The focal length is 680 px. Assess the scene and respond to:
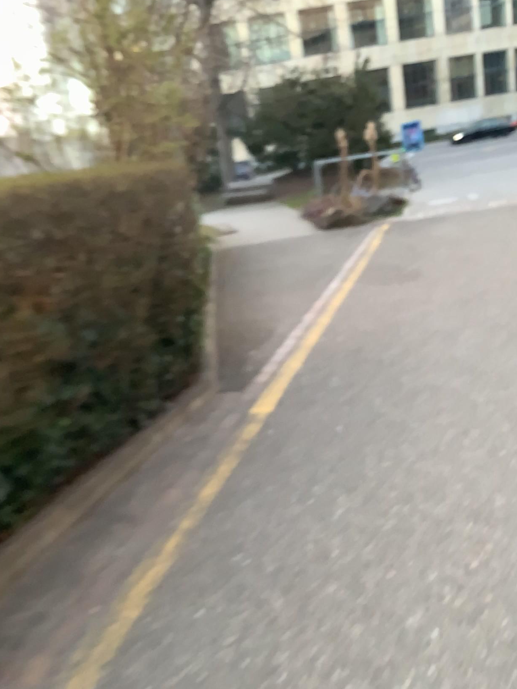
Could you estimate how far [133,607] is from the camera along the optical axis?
93.6 inches

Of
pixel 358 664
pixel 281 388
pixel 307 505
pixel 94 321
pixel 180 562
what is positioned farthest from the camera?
pixel 281 388

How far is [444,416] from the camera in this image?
3.58 metres

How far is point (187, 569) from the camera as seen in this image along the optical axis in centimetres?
256

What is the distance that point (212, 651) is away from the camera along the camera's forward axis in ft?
6.82

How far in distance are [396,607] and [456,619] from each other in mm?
190

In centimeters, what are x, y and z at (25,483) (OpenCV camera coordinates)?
(-99, 59, 289)

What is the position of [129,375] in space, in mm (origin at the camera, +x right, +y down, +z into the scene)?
(-703, 170, 3739)

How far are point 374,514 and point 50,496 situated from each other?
1469mm

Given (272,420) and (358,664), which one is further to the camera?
(272,420)

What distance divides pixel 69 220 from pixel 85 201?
16cm

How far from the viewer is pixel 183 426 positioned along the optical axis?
4074 mm

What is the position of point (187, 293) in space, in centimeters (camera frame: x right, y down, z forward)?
(-46, -33, 445)

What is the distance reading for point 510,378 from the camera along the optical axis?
12.8 ft

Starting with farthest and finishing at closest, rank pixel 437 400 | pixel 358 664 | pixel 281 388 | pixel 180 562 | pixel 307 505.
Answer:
1. pixel 281 388
2. pixel 437 400
3. pixel 307 505
4. pixel 180 562
5. pixel 358 664

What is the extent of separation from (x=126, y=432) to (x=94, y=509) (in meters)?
0.66

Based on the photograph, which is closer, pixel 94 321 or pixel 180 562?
pixel 180 562

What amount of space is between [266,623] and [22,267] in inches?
65.0

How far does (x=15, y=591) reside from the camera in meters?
2.58

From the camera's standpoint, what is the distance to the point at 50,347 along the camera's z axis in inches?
122

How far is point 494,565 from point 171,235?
106 inches

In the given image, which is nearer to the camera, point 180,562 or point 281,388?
point 180,562

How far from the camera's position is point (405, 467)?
10.1 ft
